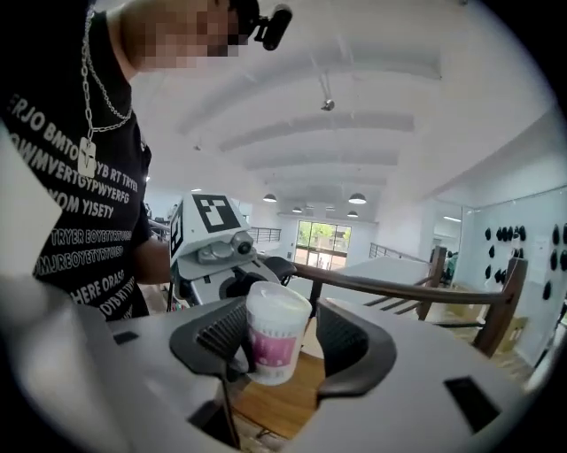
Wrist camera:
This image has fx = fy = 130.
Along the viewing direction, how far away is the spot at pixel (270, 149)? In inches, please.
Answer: 146.7
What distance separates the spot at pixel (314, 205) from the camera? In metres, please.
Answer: 5.491
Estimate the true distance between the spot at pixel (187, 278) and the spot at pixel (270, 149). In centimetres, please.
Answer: 448.8
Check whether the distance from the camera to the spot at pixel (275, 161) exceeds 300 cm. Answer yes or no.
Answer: yes
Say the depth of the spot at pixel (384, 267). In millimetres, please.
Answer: 1761
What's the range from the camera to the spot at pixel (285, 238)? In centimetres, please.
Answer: 607.1
